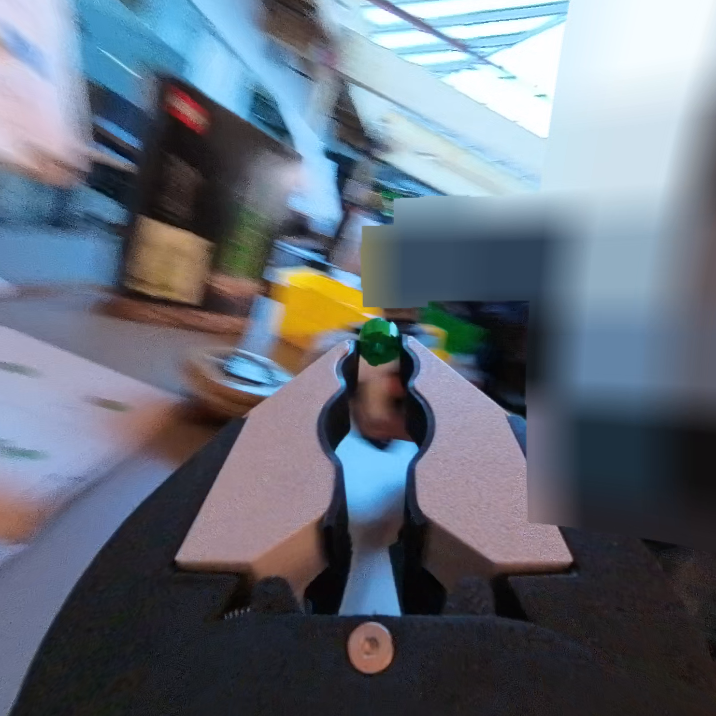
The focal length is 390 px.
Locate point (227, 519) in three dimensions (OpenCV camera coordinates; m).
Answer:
(-0.023, 0.030, 0.072)

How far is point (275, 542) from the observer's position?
2.62 inches

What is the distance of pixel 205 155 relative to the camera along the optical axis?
1.517 feet

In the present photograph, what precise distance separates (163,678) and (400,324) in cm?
33.0

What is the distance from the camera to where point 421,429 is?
10.0 centimetres

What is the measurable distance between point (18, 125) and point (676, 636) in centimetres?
53.3

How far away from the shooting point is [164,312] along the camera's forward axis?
51.3 cm

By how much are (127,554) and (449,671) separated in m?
0.05

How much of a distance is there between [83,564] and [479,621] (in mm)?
239

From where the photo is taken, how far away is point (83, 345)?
0.40 metres

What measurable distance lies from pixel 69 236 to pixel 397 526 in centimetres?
68.0

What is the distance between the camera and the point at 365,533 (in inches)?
12.47

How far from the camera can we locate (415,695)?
43 mm

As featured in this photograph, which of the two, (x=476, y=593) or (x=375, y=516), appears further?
(x=375, y=516)

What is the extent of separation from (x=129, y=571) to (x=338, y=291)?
0.77 meters

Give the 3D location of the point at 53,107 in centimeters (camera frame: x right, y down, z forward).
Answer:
(-29.0, -23.9, 41.1)

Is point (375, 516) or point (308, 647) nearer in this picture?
point (308, 647)

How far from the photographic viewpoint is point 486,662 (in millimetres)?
46

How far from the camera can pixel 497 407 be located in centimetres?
9.5

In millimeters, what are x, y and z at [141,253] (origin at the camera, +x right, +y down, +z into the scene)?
(-242, -116, 467)
